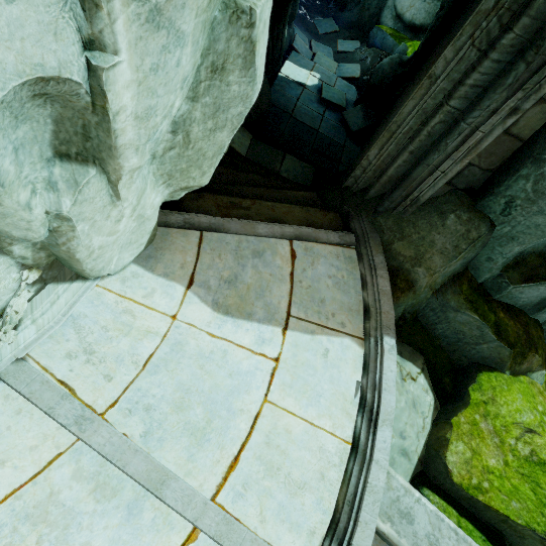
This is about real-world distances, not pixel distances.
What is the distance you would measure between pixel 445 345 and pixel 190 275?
5000 mm

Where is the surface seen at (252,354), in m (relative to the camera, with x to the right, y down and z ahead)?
(-0.26, 1.06, 4.12)

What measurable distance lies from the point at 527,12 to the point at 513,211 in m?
2.31

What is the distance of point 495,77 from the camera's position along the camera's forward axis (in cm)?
404

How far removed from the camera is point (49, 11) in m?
1.48

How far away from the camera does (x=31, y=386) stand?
313 cm

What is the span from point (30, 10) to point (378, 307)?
4837mm

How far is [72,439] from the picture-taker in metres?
3.06

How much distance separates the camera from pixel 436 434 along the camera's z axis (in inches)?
208

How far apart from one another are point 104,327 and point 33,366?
2.41ft

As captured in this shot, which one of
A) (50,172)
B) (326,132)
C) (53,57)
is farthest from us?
(326,132)

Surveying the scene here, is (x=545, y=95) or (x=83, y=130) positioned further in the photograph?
(x=545, y=95)

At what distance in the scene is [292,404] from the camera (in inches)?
157

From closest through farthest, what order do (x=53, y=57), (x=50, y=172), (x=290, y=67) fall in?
(x=53, y=57)
(x=50, y=172)
(x=290, y=67)

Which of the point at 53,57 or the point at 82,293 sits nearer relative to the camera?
the point at 53,57

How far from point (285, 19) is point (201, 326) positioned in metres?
7.89

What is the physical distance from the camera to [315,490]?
3591 millimetres

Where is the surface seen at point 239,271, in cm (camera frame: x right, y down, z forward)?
(-48, 0, 465)

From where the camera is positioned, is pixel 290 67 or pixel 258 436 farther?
pixel 290 67

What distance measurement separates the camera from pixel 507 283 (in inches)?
224

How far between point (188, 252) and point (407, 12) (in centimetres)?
1136

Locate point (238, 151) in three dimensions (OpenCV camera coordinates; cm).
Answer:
(-73, -256, 700)

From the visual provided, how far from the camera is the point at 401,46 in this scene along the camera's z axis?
964 centimetres
